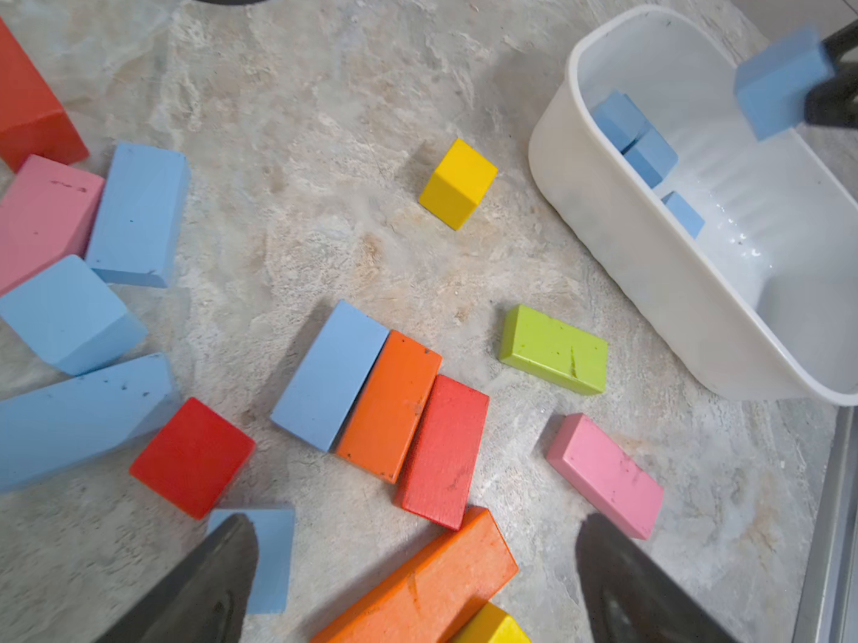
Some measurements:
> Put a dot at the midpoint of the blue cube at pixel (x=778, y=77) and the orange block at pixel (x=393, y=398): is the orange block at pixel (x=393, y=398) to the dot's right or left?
left
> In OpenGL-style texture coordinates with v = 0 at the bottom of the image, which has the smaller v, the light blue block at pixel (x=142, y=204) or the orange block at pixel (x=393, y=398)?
the orange block
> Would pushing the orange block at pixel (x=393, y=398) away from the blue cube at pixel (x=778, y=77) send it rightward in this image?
no
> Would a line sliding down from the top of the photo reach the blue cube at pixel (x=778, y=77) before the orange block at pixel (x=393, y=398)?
yes
